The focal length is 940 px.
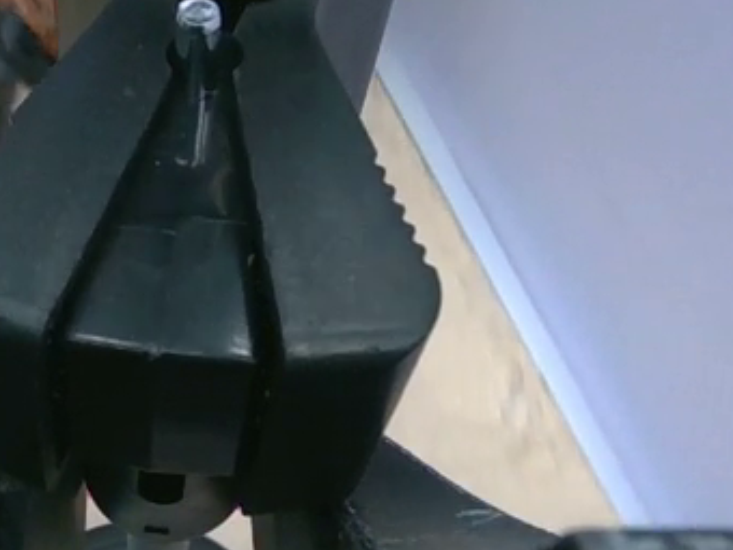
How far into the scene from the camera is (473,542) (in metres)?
0.073

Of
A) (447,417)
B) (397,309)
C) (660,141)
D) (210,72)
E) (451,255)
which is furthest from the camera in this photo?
(451,255)

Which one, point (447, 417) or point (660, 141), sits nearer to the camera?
point (660, 141)

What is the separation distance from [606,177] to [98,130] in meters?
0.541

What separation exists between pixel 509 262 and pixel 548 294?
34mm

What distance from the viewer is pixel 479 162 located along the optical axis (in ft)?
2.184

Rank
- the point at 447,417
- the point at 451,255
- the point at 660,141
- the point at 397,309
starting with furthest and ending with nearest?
the point at 451,255 > the point at 447,417 > the point at 660,141 > the point at 397,309

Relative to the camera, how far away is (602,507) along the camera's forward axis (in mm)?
630

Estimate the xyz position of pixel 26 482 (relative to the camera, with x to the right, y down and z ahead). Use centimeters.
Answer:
(-2.8, 1.7, 7.4)

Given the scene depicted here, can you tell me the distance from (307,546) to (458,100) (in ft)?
1.974

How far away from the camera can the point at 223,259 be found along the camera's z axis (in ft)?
0.235

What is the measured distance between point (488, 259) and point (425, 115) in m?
0.112

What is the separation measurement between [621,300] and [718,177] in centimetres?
10.6

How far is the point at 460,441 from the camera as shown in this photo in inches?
23.66

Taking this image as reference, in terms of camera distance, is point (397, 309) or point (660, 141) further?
point (660, 141)

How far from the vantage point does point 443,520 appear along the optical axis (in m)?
0.079

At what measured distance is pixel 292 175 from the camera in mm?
75

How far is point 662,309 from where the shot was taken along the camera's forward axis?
59.2cm

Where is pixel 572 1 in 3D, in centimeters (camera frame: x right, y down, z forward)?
(11.6, -15.9, 56.7)

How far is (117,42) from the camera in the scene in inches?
3.40

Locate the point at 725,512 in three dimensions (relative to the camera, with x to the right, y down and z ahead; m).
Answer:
(0.206, 0.139, 0.608)

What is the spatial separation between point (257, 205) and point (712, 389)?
0.555m

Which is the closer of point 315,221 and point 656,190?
point 315,221
